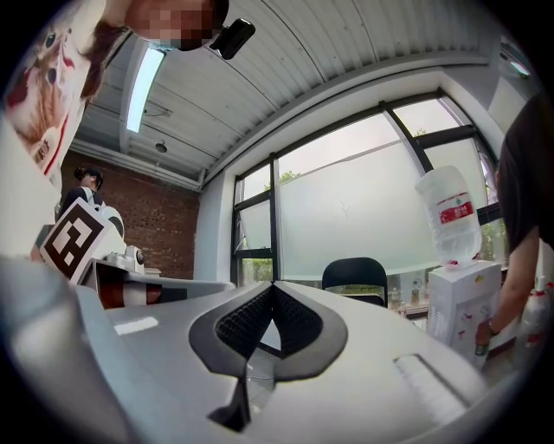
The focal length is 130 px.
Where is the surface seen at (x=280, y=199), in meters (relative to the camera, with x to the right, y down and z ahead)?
(0.034, -0.280, 1.682)

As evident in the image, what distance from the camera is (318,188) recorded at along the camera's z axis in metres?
1.363

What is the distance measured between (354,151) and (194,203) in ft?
10.170

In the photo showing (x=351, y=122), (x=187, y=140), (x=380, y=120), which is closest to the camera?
(x=380, y=120)

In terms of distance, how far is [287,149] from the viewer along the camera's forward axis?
5.643 feet

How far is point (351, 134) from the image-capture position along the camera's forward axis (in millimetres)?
1193

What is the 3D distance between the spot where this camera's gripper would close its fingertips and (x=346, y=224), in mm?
1201

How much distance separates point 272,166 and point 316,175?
2.262 feet

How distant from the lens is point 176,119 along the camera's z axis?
4.242ft

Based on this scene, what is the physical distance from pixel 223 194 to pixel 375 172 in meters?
2.111

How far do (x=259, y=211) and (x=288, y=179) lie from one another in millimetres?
624

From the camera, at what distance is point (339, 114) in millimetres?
1182

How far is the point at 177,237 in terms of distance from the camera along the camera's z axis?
89.04 inches

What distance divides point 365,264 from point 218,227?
1.909m

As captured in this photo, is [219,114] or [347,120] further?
[219,114]

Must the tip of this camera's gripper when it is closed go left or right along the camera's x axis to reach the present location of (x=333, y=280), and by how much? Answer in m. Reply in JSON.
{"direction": "right", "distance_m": 0.394}

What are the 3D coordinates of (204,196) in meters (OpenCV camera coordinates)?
(-1.597, -0.531, 2.633)

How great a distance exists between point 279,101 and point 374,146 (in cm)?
125.6

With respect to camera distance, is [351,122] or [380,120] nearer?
[380,120]

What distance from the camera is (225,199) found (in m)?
2.099

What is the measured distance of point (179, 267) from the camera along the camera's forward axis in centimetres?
216.4

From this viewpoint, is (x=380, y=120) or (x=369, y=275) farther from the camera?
(x=380, y=120)

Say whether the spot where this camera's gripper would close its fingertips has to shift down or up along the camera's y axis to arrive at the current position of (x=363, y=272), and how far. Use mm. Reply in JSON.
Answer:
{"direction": "down", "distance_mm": 276}

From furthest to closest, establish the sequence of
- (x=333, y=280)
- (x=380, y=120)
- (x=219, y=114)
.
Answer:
1. (x=219, y=114)
2. (x=380, y=120)
3. (x=333, y=280)

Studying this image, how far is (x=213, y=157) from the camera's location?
2.211 meters

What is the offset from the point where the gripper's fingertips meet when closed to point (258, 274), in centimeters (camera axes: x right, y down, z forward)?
(-25.9, 70.0, 163.3)

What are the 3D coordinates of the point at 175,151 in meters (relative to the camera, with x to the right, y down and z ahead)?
(-1.856, -1.258, 1.853)
